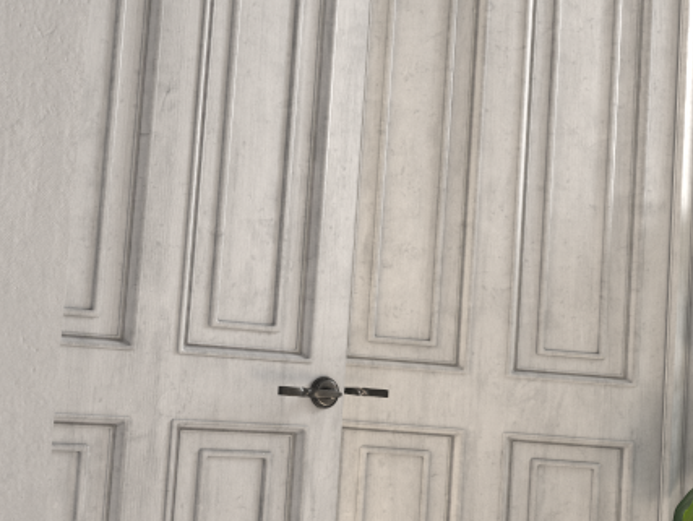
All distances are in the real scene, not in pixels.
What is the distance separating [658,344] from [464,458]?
25.7 inches

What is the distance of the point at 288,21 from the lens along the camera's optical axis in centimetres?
363

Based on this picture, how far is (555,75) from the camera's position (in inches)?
168

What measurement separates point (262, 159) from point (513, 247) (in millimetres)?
944

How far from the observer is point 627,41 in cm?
431

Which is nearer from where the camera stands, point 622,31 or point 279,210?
point 279,210

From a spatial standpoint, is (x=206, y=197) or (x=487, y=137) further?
(x=487, y=137)

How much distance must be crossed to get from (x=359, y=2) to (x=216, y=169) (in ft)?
1.99

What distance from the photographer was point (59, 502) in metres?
3.27

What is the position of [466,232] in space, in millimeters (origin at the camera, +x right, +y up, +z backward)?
(342, 81, -4196)

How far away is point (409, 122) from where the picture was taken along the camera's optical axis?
165 inches

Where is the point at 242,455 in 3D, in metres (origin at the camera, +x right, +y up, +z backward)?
(-0.25, -0.47, -3.53)

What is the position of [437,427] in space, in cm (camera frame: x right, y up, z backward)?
(25, -47, -413)

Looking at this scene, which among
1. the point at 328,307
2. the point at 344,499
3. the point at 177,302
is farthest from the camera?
the point at 344,499

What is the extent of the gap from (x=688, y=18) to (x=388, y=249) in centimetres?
112

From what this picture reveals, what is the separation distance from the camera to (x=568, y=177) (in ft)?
14.0

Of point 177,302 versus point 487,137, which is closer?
point 177,302

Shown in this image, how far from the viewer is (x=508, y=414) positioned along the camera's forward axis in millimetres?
4172

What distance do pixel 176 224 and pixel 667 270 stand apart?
1583 mm

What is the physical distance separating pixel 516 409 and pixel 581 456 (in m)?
0.23

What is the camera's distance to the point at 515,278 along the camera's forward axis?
419 centimetres

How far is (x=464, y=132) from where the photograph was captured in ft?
13.8

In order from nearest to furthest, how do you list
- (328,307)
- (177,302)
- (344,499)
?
1. (177,302)
2. (328,307)
3. (344,499)
